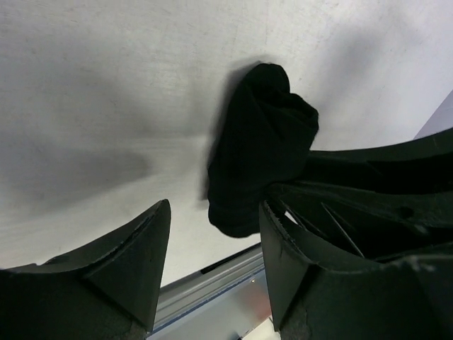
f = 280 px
<question>Grasp planning: width of the cloth?</question>
<answer>My estimate is 0.056m.</answer>
<question>Quick one: depth of the cloth?</question>
<answer>0.147m.</answer>
